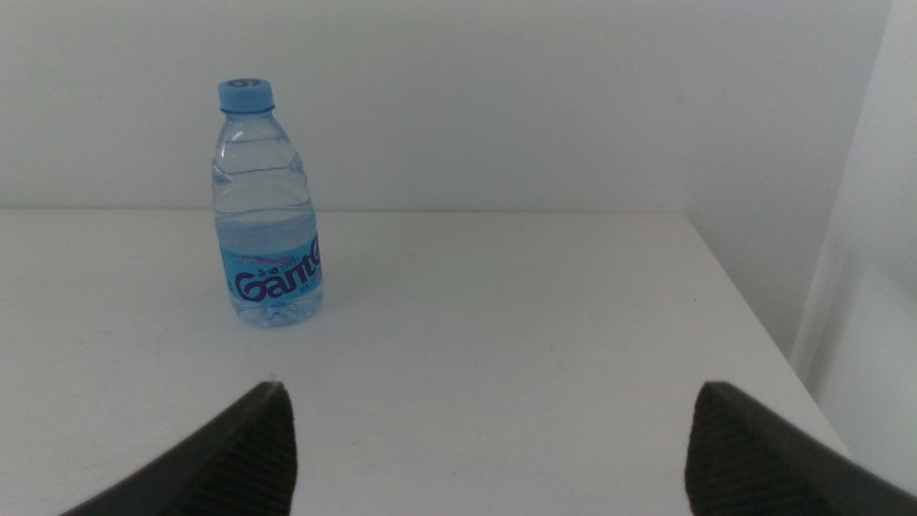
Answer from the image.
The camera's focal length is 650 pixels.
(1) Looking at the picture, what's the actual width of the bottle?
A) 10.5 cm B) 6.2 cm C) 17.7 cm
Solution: B
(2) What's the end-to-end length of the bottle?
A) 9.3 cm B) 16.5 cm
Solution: B
